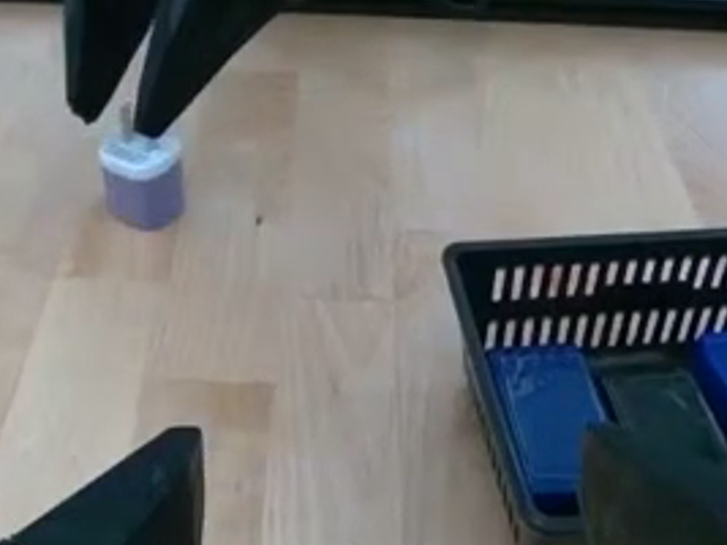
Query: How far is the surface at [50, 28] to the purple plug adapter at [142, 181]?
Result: Approximately 19.3 centimetres
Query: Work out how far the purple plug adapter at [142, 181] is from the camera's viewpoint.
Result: Approximately 36.3 centimetres
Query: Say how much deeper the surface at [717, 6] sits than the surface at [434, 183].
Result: Approximately 11.6 centimetres
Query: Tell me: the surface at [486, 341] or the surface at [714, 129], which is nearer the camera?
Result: The surface at [486, 341]
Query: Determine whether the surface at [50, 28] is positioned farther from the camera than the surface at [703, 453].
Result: Yes
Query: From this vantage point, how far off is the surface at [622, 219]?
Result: Approximately 40.7 centimetres
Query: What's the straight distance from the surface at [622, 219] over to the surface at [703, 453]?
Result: Approximately 14.3 centimetres
